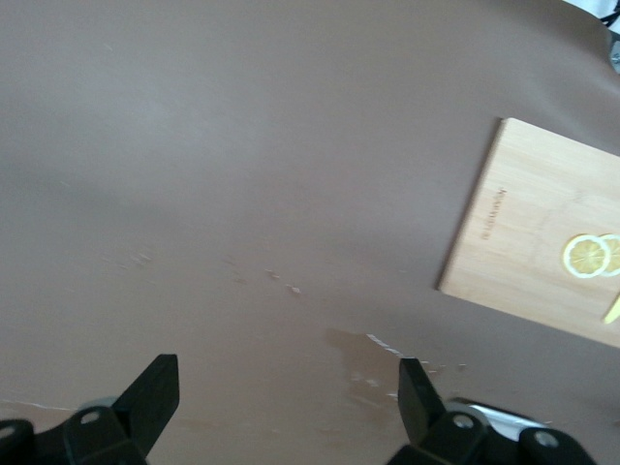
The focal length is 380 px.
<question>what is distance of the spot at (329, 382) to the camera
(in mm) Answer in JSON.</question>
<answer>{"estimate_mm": 526}</answer>
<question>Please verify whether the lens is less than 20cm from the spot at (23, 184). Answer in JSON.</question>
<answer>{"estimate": false}</answer>
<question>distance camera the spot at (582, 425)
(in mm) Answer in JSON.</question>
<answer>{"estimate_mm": 551}</answer>
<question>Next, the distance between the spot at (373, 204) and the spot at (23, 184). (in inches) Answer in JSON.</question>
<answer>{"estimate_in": 17.5}</answer>
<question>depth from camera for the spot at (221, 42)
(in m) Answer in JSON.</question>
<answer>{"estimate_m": 0.454}</answer>
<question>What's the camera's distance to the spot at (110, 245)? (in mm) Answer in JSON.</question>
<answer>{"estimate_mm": 484}</answer>
